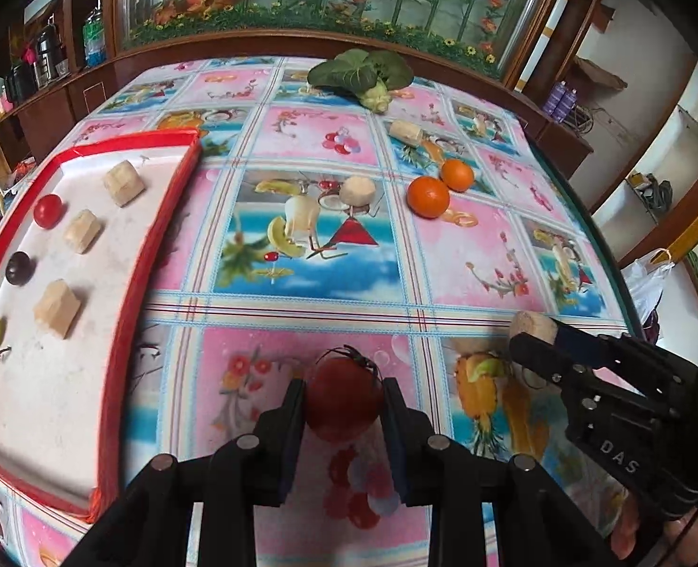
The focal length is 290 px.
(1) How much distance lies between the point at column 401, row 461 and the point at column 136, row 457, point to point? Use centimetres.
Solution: 13.4
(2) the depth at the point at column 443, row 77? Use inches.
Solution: 38.1
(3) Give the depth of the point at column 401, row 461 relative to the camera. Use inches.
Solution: 2.7
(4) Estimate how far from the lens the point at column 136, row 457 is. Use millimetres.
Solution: 99
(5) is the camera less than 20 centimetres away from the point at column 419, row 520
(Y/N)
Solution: Y
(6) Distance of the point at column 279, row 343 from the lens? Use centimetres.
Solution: 15.3
